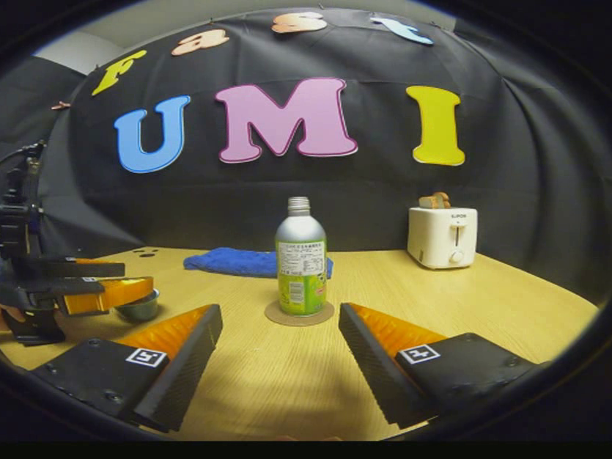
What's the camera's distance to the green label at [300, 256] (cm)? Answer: 26.1
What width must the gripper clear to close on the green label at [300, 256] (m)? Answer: 0.059
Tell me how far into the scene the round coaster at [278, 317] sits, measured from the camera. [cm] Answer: 28.9
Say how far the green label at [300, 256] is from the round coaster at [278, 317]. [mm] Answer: 107
